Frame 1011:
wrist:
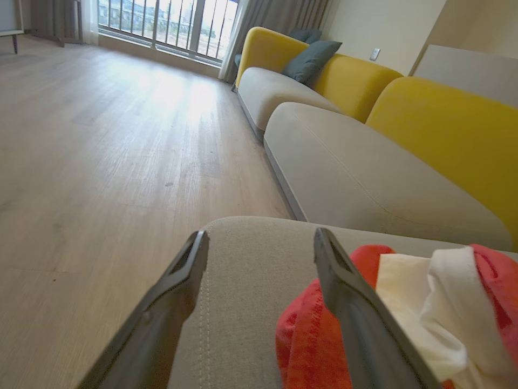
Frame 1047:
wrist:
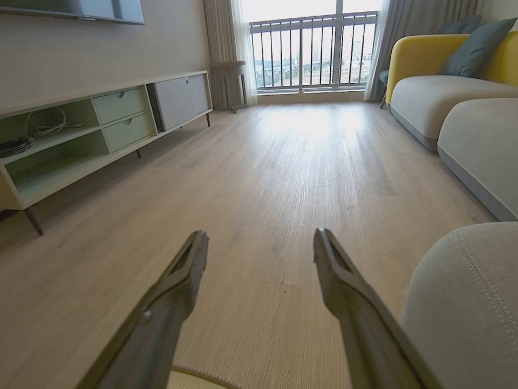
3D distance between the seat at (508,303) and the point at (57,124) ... 175 cm
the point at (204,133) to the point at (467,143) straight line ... 204 cm
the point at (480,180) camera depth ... 101 cm
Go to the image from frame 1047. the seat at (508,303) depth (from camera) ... 28 cm
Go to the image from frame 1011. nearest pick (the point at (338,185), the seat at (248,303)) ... the seat at (248,303)
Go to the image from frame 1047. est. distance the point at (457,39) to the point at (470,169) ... 173 cm
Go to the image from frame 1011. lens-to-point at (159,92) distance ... 211 cm
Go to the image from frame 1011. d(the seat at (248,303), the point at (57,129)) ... 136 cm
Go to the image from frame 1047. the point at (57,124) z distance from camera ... 134 cm
